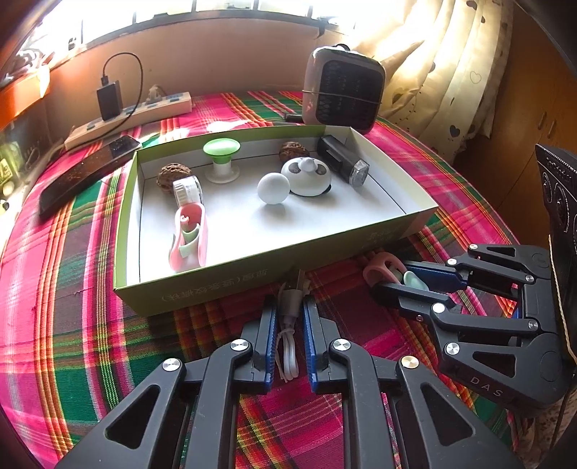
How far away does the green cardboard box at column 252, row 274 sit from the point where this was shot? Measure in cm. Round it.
Looks like 12 centimeters.

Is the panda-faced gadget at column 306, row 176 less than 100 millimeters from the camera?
No.

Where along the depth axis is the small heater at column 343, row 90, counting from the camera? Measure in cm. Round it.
Its depth is about 24 centimeters.

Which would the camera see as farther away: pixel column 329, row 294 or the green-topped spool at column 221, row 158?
The green-topped spool at column 221, row 158 is the more distant one.

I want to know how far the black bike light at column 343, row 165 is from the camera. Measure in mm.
The camera is 206 millimeters from the black bike light at column 343, row 165.

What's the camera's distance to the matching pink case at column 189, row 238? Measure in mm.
133 millimeters.

